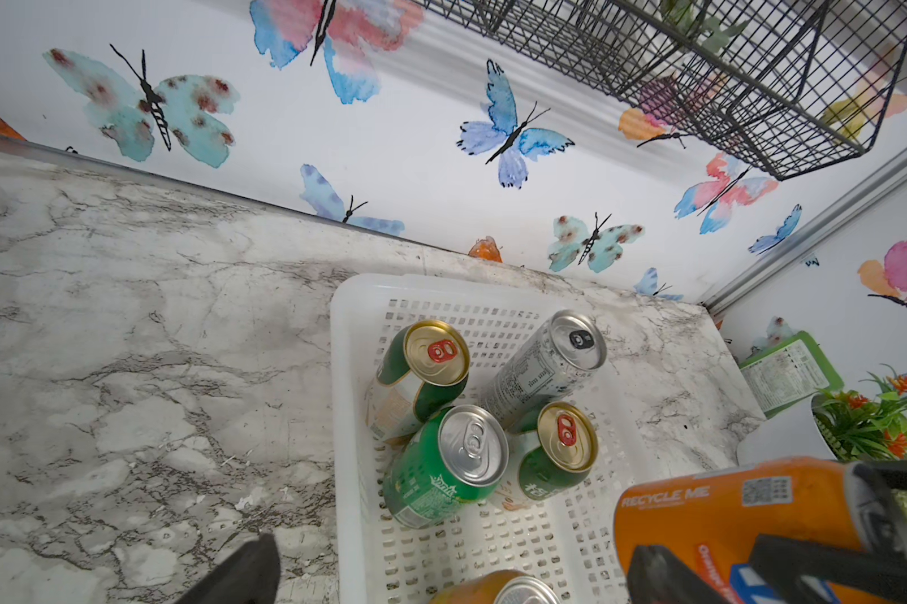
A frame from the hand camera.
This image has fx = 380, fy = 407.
Where is the bright green can @ (449,467) vertically in the frame compared to the silver can @ (558,359), up or down? Answer: down
If the robot's other arm moved the silver can @ (558,359) into line with this gripper, toward which side of the image would it move it? Answer: left
In the image, to move the white basket @ (555,540) to the silver can @ (558,359), is the direction down or up? Answer: up
Does the white basket @ (555,540) have to be shifted right or left in the frame to come in line with the gripper? Answer: left
Looking at the bright green can @ (449,467), would the white basket @ (555,540) have to come closer to the camera or go farther from it to end up there? Answer: closer
